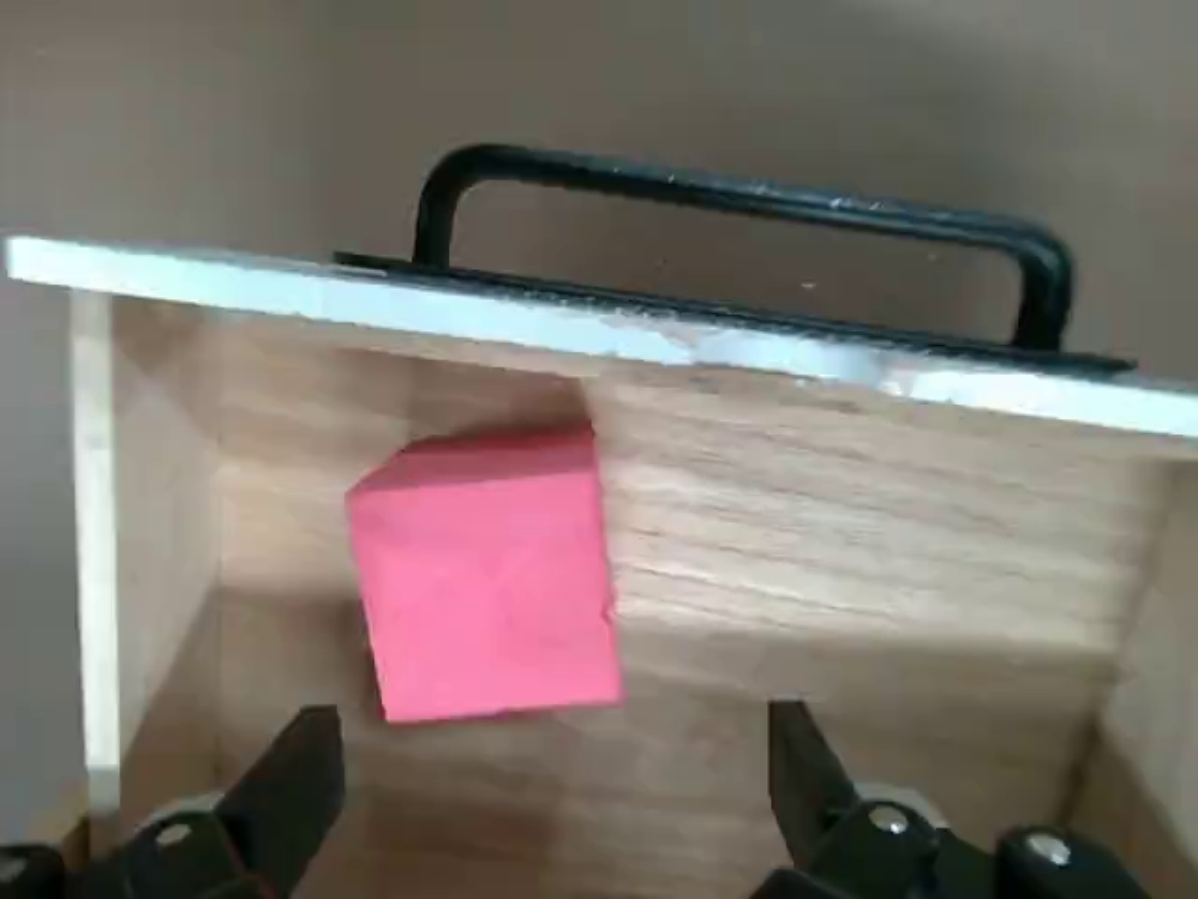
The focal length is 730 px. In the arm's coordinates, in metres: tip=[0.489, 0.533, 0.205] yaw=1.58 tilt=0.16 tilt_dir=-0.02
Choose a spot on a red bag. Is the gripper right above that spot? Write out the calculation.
Red bag: pixel (493, 574)
Spot straight below the gripper: (565, 671)
Error right in the image ≈ -0.016 m
Error up in the image ≈ 0.024 m
Image right, in the arm's axes = (cos(yaw), sin(yaw)) = (cos(1.58), sin(1.58)) = (-0.009, 1.000)
Image up, in the arm's axes = (-sin(yaw), cos(yaw)) = (-1.000, -0.009)
Move = error right × image right + error up × image up = -0.016 × (-0.009, 1.000) + 0.024 × (-1.000, -0.009) = (-0.024, -0.016) m
Goal = tip + move = (0.489, 0.533) + (-0.024, -0.016) = (0.465, 0.517) m
Distance to move = √((-0.024)² + (-0.016)²) = 0.029 m
Lined up (within 0.02 m)? 0.029 ≥ 0.02, so no
